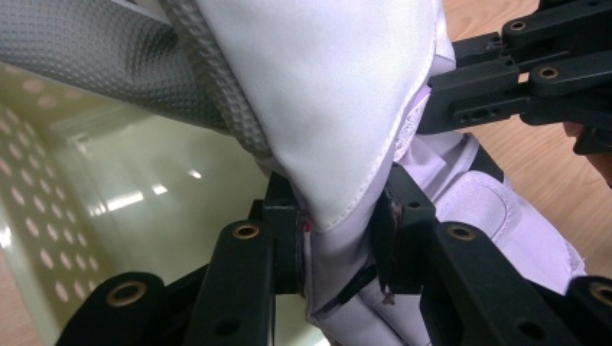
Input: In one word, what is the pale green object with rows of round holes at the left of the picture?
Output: Basket
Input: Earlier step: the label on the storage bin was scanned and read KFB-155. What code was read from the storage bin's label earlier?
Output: KFB-155
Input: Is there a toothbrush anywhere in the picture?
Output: No, there is no toothbrush in view.
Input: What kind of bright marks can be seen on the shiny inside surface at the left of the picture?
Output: White light reflections
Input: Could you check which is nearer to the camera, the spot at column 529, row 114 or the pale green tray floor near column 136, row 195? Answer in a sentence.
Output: The nearer one is the spot at column 529, row 114.
